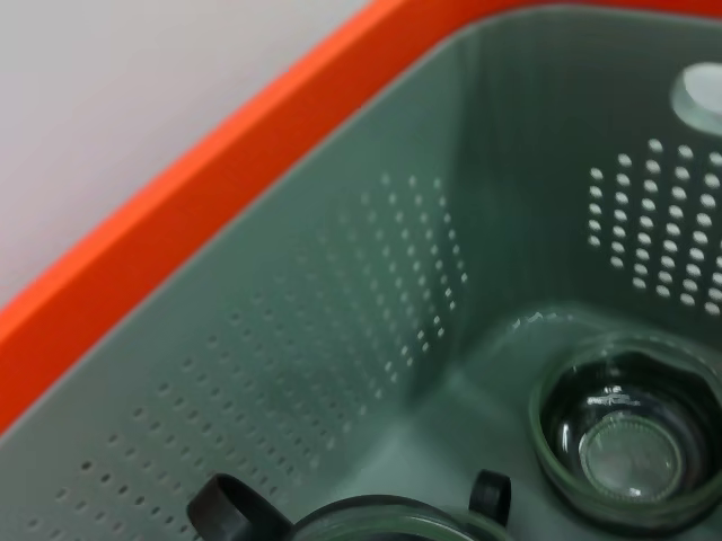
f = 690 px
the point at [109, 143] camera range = 0.202 meters
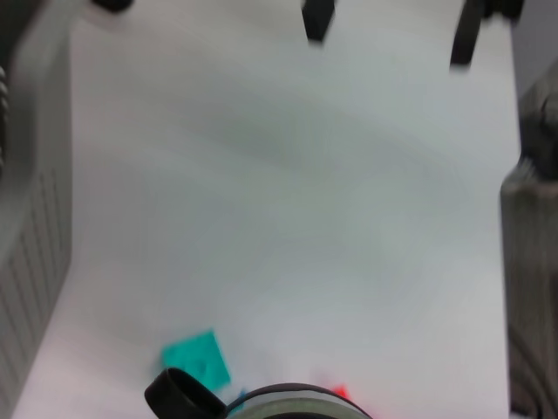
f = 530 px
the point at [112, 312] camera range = 0.310 meters
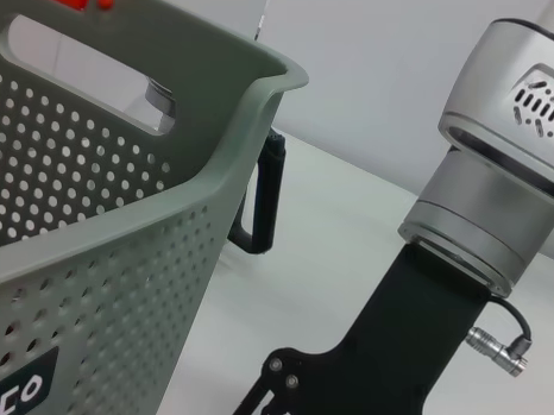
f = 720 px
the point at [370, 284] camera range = 0.607 meters
